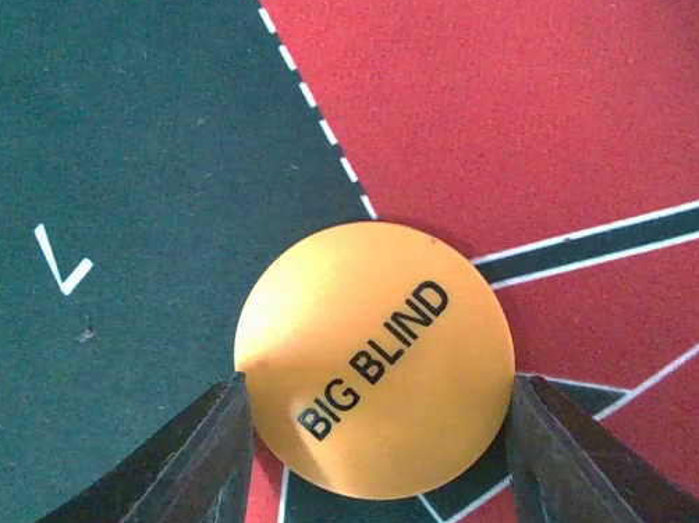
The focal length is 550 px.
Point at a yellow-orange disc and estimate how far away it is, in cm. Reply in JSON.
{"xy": [373, 355], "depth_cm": 8.9}
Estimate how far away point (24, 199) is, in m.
0.102
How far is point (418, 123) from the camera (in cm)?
9.5
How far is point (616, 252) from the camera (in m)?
0.092
